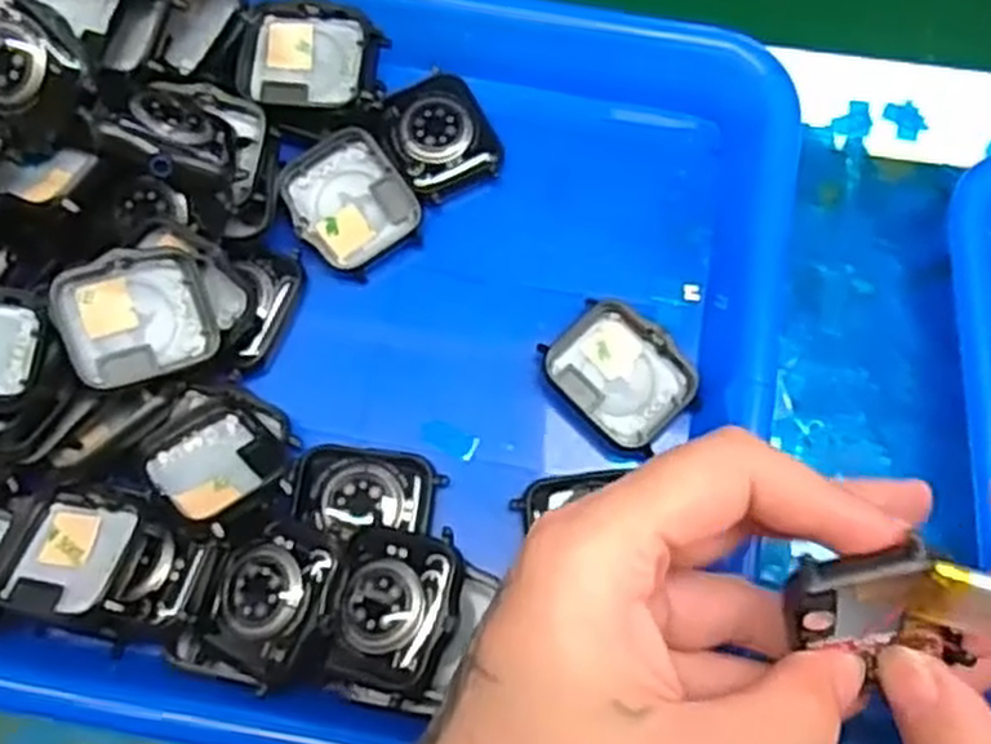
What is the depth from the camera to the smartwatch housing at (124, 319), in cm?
28.8
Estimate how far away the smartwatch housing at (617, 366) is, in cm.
30.8
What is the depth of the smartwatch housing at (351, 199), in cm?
32.4
